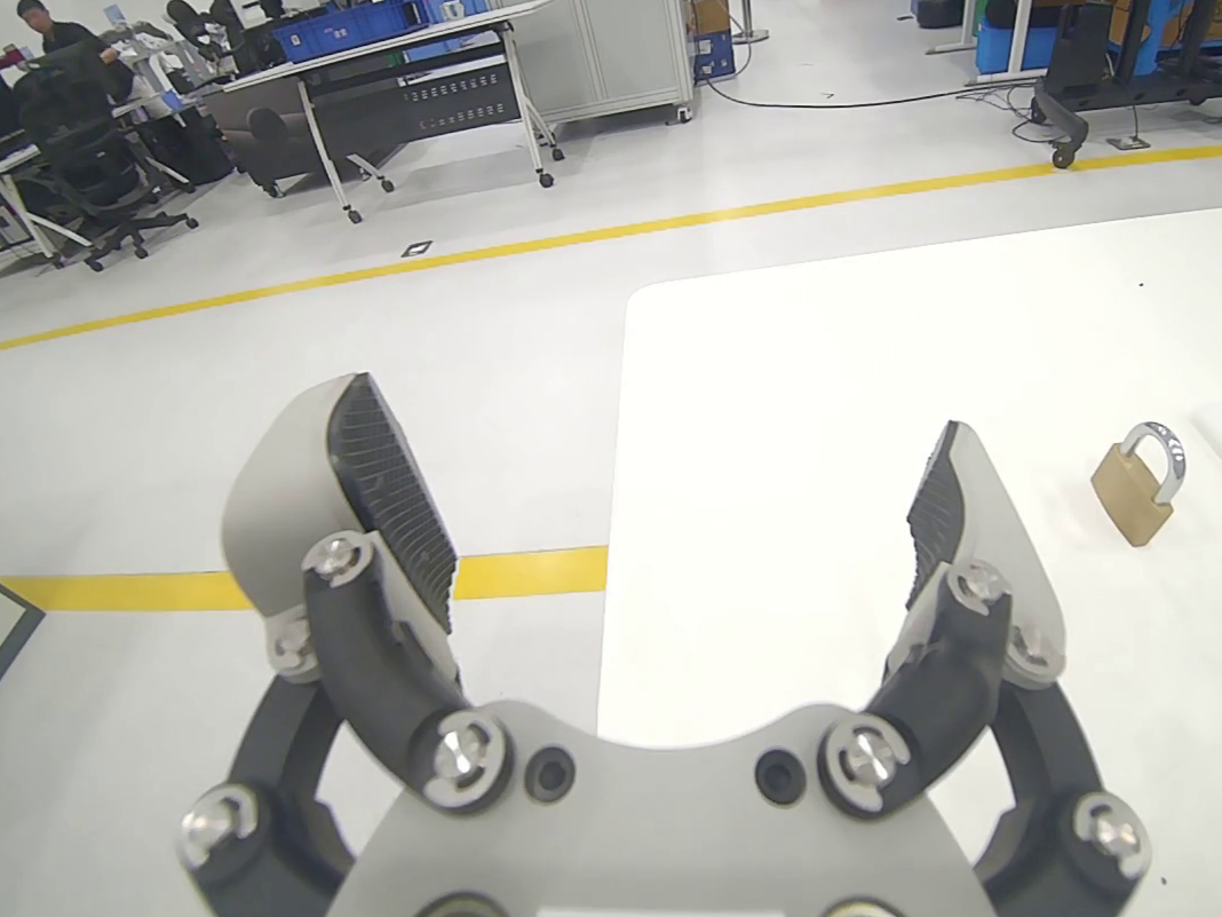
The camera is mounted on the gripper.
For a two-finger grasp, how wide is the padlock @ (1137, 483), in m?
Probably around 0.05m.
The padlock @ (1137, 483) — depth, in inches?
Roughly 11in.
